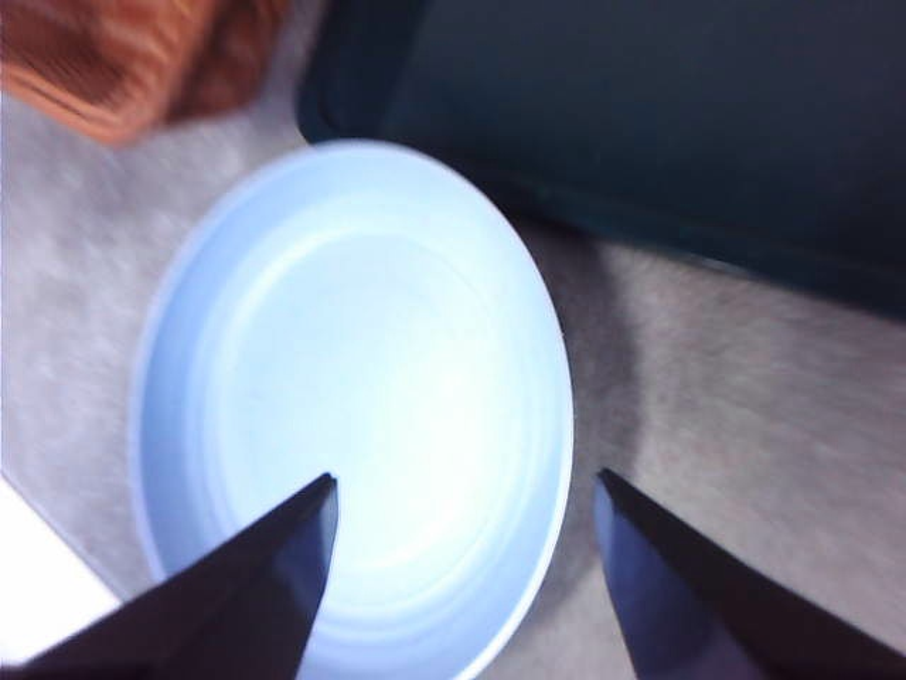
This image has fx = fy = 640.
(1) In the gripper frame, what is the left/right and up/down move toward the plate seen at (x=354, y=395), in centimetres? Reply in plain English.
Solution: You'd move 4.3 cm left and 3.7 cm down.
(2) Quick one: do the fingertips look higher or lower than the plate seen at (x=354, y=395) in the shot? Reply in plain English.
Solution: The fingertips are lower in the shot.
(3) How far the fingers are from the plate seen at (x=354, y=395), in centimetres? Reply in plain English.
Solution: Distance from the fingertips to the plate seen at (x=354, y=395): 12.9 cm.
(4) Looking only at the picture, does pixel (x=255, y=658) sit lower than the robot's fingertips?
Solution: Yes.
